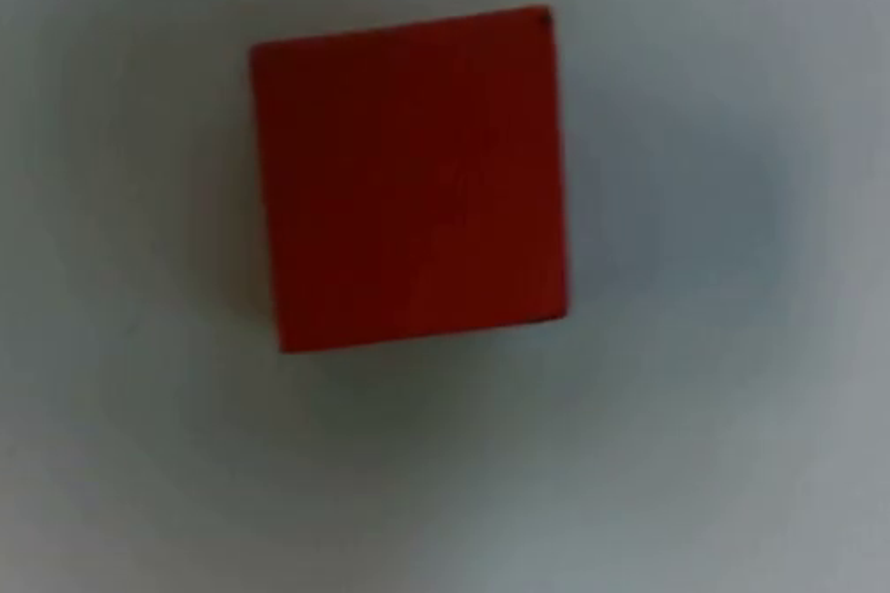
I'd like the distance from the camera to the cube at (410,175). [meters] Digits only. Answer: 0.178
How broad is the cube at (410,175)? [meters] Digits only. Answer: 0.050
